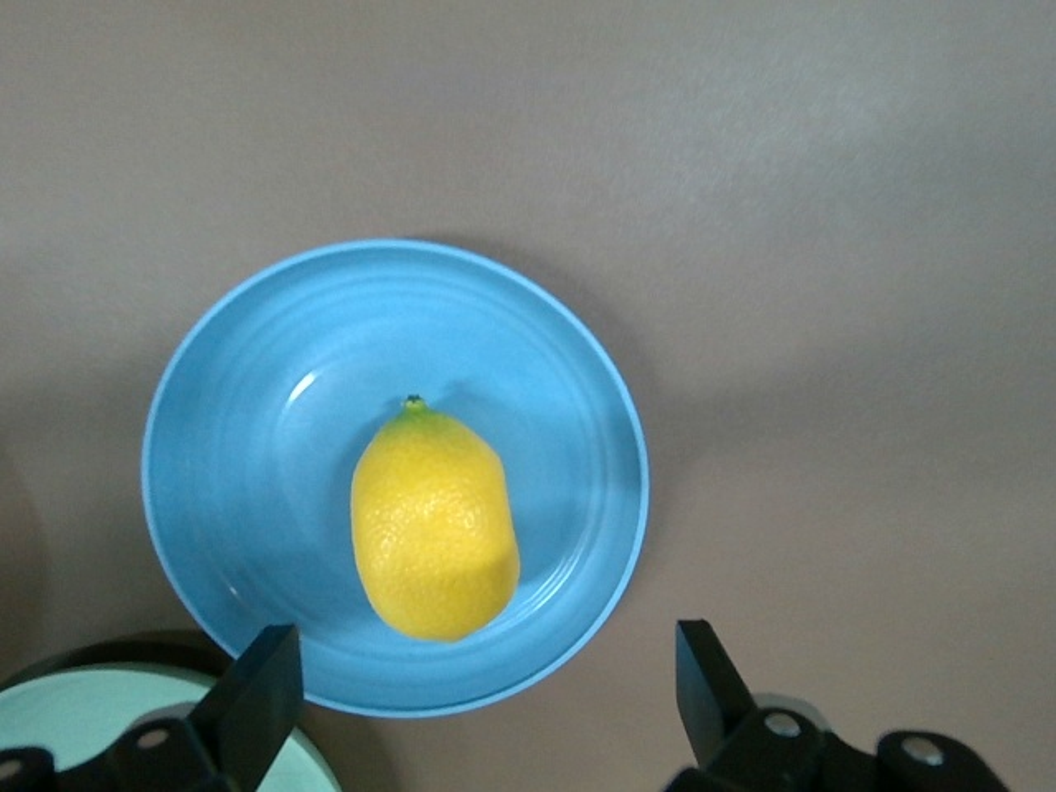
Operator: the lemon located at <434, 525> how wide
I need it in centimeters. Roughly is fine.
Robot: 6 centimeters.
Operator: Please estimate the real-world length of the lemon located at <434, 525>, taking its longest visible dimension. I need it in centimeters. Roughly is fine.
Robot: 9 centimeters.
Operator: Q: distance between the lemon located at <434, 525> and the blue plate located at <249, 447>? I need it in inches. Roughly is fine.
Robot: 4 inches.
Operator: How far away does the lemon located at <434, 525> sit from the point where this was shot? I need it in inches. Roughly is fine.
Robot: 8 inches.
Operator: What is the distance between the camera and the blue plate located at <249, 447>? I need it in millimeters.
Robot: 253 millimeters.
